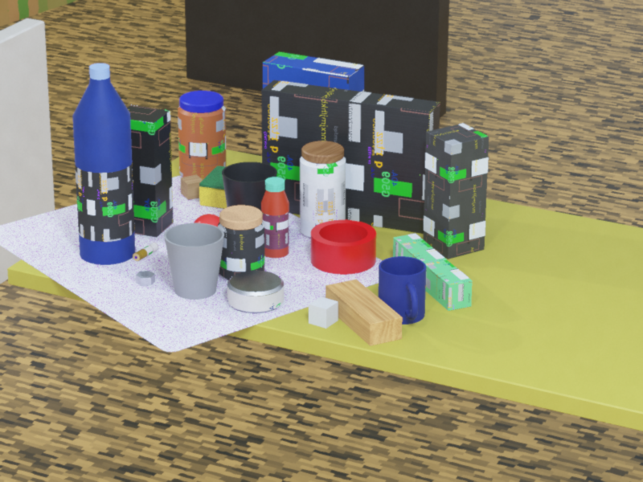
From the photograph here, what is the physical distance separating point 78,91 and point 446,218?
10.040 feet

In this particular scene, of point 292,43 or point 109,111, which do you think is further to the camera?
point 292,43

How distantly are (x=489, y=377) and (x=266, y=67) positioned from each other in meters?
0.84

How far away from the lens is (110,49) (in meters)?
6.33

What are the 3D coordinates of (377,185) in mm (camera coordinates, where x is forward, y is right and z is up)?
(3184, 90, 89)

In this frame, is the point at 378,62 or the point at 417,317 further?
the point at 378,62

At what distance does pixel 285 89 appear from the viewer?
3193 mm

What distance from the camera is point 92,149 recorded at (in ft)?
9.83

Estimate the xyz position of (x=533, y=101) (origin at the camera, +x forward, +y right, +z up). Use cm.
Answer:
(590.0, 63.4, 41.8)

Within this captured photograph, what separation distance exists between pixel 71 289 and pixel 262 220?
0.31 m

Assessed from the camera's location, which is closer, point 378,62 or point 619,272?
point 619,272

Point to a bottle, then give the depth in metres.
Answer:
(104, 173), 3.010 metres

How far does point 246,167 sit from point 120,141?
0.26 m

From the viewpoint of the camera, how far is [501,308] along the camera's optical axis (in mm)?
2940

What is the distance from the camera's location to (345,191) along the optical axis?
3.15 metres

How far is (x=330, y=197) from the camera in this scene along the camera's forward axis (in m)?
3.13

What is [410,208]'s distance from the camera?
125.10 inches

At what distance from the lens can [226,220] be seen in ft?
9.78
